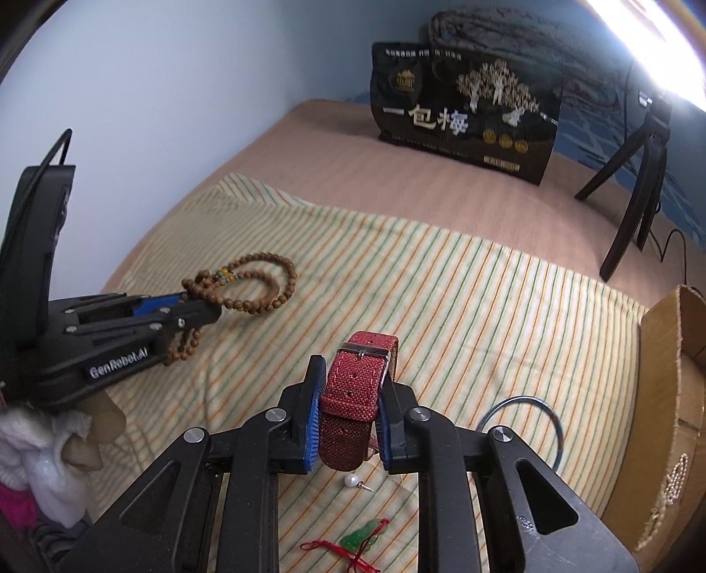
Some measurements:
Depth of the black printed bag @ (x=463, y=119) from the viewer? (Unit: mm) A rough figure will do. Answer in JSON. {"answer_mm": 249}
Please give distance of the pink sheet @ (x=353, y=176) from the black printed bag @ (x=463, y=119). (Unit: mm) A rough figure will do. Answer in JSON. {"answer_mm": 153}
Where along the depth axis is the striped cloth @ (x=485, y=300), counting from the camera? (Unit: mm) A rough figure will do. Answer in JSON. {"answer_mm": 184}
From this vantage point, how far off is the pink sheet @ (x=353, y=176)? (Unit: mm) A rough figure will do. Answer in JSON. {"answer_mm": 293}
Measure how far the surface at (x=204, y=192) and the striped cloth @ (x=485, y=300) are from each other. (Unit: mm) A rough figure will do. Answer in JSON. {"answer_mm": 357}
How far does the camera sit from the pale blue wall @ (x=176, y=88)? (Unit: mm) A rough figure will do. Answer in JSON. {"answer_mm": 246}
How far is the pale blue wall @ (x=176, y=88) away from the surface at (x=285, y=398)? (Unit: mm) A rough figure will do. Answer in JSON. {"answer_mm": 428}
